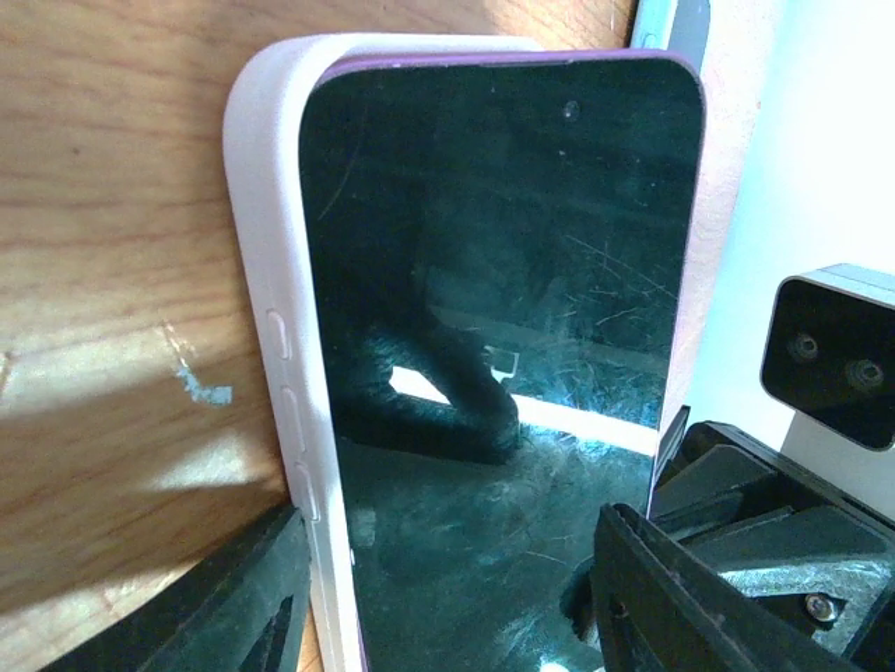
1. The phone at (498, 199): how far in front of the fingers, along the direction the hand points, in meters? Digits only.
0.009
